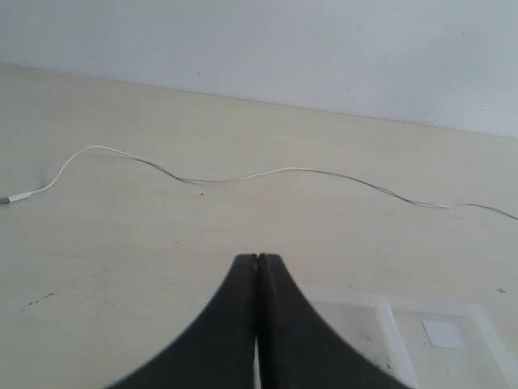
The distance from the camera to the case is 33.4 cm.
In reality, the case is 3.1 cm wide.
